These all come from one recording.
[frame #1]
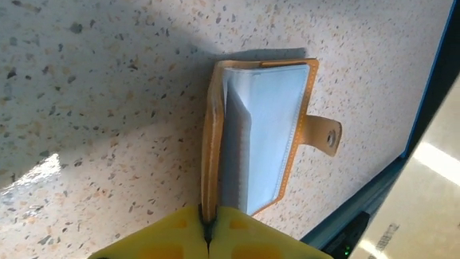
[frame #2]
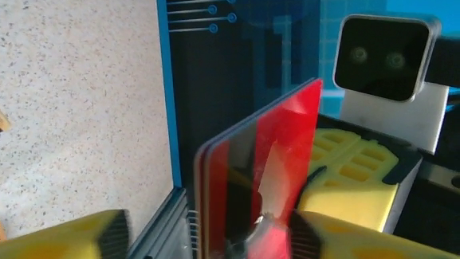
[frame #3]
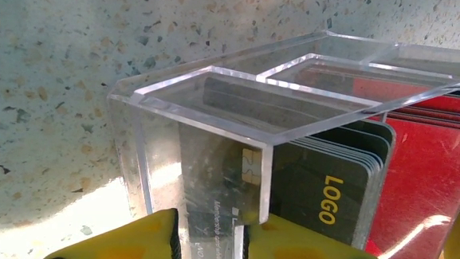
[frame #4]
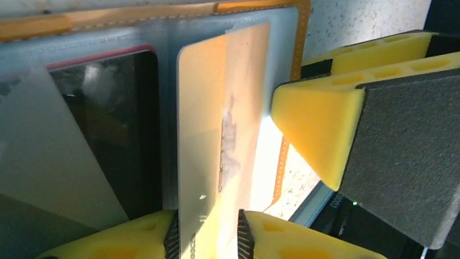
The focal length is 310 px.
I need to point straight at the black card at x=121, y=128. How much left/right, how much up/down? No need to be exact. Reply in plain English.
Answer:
Before approaching the black card at x=121, y=128, the arm must first move 2 cm left and 3 cm up.
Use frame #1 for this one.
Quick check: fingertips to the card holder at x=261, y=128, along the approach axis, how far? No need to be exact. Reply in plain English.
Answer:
Measured along the approach axis, the fingertips are short of the card holder at x=261, y=128 by 8 cm.
